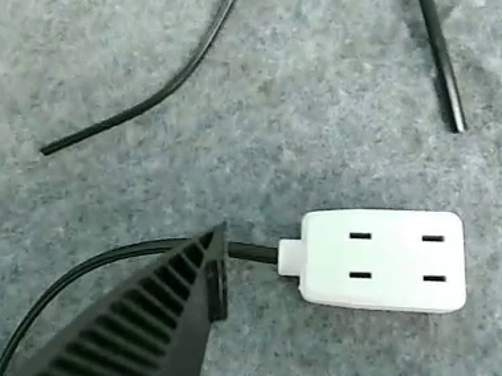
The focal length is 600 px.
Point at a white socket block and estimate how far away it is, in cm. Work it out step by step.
Position in the image: (382, 258)
Edges: (278, 256), (463, 263)
Size in pixels = √((463 - 278)² + (263 - 256)²) = 185 px
Actual size ≈ 5.7 cm
Distance = focal length · actual size / size in pixels = 600 · 5.7 / 185 = 18.5 cm
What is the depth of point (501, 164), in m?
0.197
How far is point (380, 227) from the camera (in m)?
0.184
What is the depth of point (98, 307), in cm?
9.5
